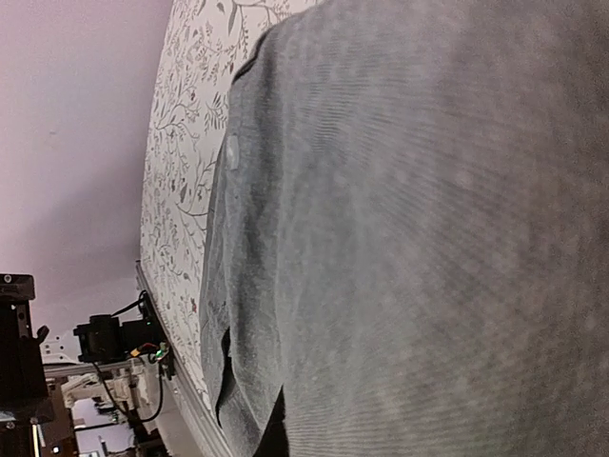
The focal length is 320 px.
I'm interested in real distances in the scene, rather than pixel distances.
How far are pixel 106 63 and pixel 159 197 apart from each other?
312mm

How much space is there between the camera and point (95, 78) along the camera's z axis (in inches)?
19.47

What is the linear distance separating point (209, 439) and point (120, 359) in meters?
0.225

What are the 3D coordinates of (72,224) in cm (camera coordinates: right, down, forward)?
(-50.1, -0.6, 57.3)

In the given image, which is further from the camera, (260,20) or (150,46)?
(150,46)

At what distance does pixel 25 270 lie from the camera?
1.733 feet

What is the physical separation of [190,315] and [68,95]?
0.491 m

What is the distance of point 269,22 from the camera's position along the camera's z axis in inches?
8.57

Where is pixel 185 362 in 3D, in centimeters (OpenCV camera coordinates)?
(-17.8, 19.9, 42.7)

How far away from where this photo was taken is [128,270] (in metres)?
0.696

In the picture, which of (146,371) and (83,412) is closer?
(146,371)

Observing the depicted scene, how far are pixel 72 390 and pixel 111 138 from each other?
1.202 m

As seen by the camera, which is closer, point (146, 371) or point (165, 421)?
point (165, 421)

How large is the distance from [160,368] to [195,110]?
0.507 m

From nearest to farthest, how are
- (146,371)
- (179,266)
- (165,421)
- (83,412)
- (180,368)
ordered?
(179,266), (180,368), (165,421), (146,371), (83,412)

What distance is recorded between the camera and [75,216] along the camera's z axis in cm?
57.3

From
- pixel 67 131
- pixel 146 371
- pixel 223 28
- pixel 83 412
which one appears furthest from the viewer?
pixel 83 412

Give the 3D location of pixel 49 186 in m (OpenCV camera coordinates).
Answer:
(-0.524, -0.083, 0.514)

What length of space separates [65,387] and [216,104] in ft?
4.743

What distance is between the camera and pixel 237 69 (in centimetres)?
26.0

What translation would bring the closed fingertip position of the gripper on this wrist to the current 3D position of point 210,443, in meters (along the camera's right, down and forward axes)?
(-0.137, 0.255, 0.285)

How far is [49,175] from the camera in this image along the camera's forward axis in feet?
1.668

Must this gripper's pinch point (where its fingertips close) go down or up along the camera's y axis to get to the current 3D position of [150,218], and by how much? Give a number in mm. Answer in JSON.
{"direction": "up", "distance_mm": 67}

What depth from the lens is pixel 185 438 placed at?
1.661ft

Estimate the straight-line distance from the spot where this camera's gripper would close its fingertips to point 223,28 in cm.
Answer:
33.5

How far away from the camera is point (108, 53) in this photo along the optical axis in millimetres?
489
